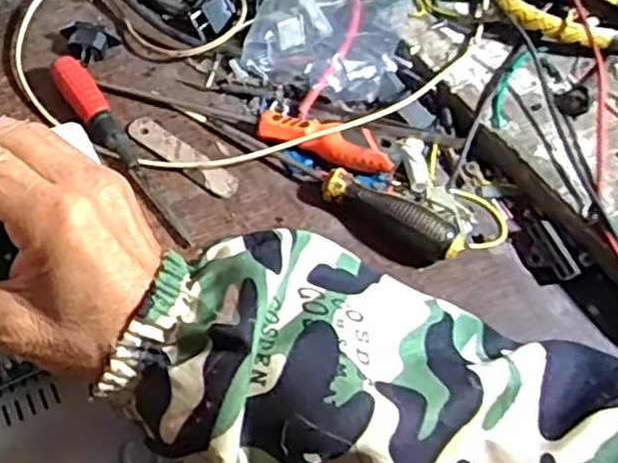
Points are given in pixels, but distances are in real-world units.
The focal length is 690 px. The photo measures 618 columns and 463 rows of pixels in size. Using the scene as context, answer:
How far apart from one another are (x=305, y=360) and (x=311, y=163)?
0.204m

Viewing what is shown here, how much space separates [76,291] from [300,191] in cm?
22.2

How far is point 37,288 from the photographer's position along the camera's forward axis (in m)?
0.266

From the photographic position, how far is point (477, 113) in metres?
0.491

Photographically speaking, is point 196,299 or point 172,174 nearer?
point 196,299

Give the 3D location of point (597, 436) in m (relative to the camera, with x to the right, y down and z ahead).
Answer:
(0.116, 0.084, 0.330)

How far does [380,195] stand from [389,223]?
2.1cm

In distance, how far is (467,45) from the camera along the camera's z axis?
52.2 cm

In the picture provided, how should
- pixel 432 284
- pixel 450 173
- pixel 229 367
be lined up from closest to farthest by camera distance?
pixel 229 367, pixel 432 284, pixel 450 173

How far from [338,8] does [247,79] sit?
0.093 metres

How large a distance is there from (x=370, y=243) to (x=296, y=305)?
147 mm

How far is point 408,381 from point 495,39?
307 millimetres

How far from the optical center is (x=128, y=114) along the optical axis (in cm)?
47.6

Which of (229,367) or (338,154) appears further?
(338,154)

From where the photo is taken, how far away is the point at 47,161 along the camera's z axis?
27.8 cm

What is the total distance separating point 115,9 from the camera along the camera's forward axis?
524mm

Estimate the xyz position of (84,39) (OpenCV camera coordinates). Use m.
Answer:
(-0.165, -0.142, 0.481)

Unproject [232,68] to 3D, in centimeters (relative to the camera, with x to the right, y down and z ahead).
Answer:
(-5.7, -12.3, 51.0)

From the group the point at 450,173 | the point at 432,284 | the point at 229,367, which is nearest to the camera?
the point at 229,367

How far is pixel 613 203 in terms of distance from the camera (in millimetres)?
465

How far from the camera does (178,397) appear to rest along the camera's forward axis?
0.907 ft

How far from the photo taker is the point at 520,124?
48.4cm
